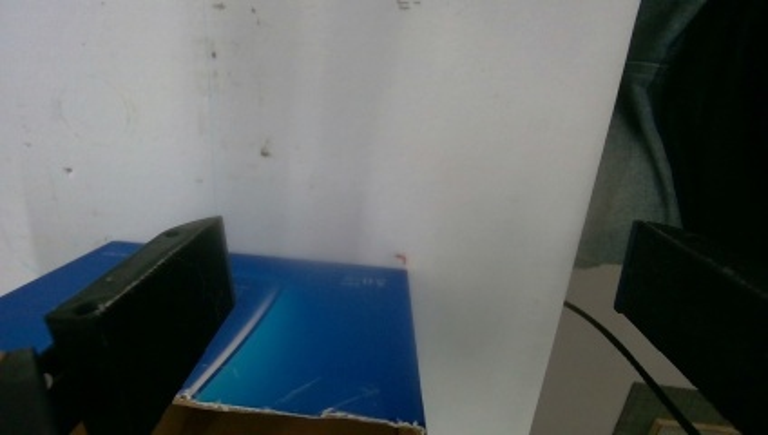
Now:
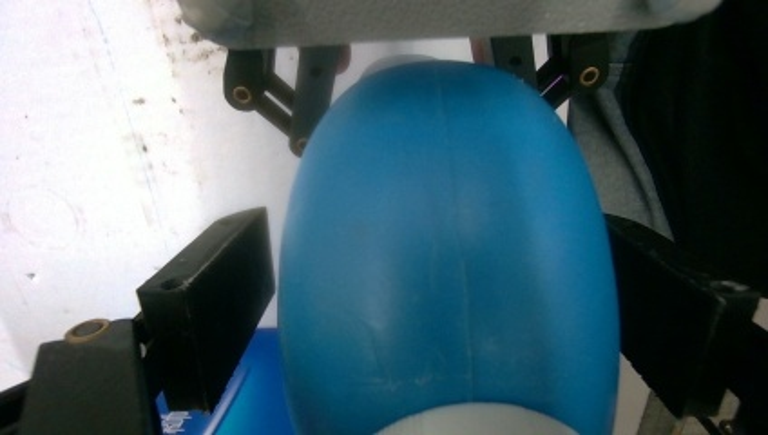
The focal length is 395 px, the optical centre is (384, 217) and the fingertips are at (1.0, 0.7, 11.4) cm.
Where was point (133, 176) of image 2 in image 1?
[195, 81]
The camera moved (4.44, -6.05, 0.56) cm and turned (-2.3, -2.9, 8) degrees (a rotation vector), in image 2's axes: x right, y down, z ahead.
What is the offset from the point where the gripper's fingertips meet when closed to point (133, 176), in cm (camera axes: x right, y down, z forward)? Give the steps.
In image 1: (195, 81)
Lens distortion: small
With the camera's turn undone = (195, 81) rotated by (2.3, 2.9, -8) degrees = (199, 93)
Shift in y = 93 - 176 = -83 px
Pixels from centre = 93 - 217 = -124 px
Depth = (focal length × move down - pixels from centre × move ahead) / shift = (395 × (-6.05) - (-124) × 0.56) / (-83) = (-2389.75 - (-69.44)) / (-83) = -2320.31 / (-83) = 28.0 cm
Right of the camera ≈ -18.0 cm
Down from the camera ≈ -3.0 cm
Offset = (right, down, depth) - fingertips = (-18.0, -3.0, 28.0) - (1.0, 0.7, 11.4) = (-19.0, -3.7, 16.6) cm
Would the fingertips close on that exact spot? no
